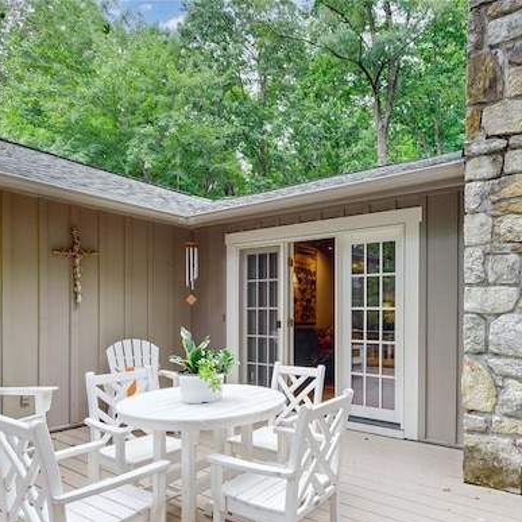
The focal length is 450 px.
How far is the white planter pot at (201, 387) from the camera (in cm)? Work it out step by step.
Edge pixels: (179, 389), (222, 391)
Real size ≈ 23.6 cm
Size in the image = √((222 - 179)² + (391 - 389)²) = 43 px
Depth = focal length · real size / size in the image = 450 · 23.6 / 43 = 247.0 cm
